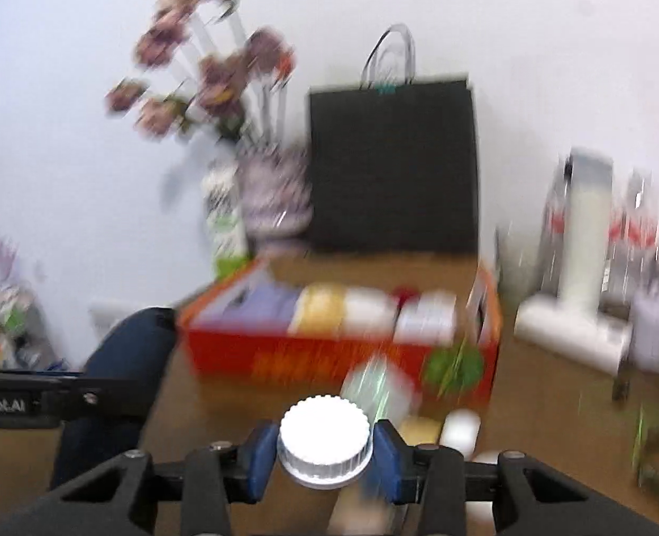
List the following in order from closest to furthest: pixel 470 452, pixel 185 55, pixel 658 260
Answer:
1. pixel 470 452
2. pixel 658 260
3. pixel 185 55

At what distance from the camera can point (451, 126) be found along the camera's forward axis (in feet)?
1.607

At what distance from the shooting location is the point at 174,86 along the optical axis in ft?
2.529

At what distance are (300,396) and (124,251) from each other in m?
0.887

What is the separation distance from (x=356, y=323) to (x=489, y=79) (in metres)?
0.439

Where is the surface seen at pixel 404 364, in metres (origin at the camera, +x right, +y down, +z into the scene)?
(0.068, 0.085, 0.341)

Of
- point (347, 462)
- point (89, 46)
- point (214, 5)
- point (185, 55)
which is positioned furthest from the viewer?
point (89, 46)

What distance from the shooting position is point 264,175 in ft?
2.035

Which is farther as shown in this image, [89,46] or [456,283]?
[89,46]

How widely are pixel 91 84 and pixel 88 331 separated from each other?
88.3cm

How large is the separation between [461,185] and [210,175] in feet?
1.463

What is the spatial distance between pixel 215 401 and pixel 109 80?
0.944 m

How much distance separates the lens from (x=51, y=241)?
47.59 inches

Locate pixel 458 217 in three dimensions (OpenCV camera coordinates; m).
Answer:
(0.177, -0.073, 0.520)

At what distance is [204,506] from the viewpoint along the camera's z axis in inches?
2.39

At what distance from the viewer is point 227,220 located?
70.9 cm

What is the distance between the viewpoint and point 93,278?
114.2 cm

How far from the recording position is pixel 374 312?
1.484ft

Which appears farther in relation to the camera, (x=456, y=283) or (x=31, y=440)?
(x=456, y=283)

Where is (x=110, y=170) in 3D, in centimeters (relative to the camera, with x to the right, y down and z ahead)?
(-60.2, -29.4, 95.6)

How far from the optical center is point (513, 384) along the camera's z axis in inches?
13.89

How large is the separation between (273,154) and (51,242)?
3.698 ft

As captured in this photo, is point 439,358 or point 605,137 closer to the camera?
point 439,358
